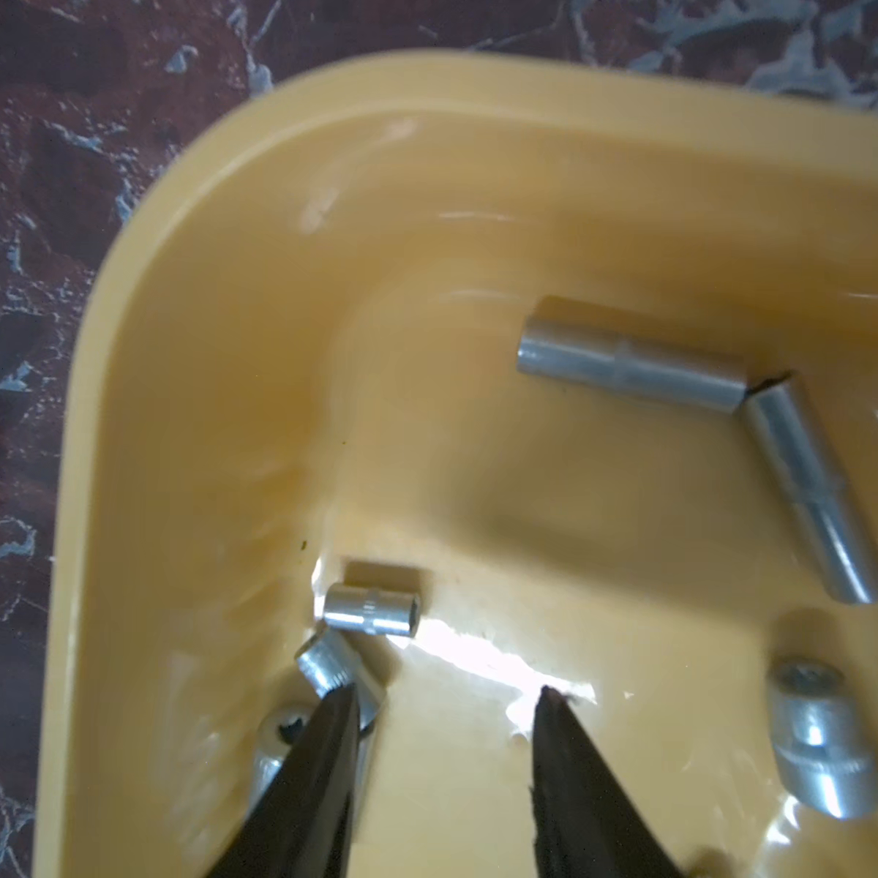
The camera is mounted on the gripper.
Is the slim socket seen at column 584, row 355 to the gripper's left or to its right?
Right
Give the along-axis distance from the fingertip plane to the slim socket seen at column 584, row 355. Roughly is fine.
Approx. 0.04 m
